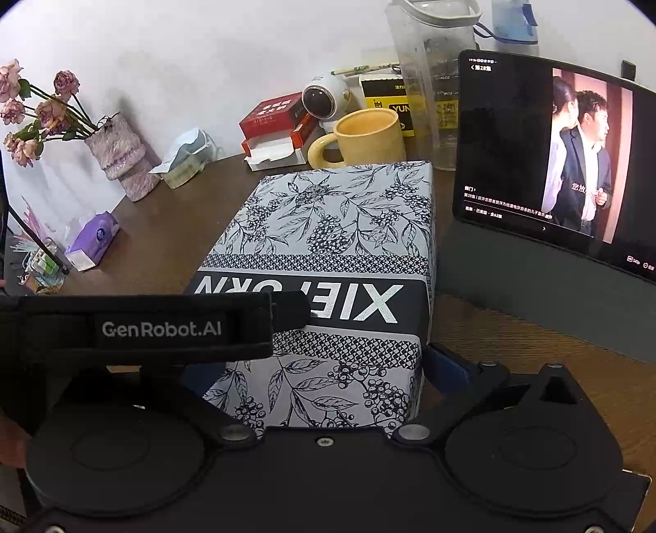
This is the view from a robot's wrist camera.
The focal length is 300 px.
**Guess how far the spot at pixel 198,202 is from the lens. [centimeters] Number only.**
55.2

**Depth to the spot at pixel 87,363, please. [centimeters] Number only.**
5.5

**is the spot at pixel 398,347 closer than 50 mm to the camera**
No.

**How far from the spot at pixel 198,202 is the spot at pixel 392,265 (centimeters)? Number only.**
50.9

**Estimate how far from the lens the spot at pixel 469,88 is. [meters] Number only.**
0.242

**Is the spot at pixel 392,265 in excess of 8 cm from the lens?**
Yes.

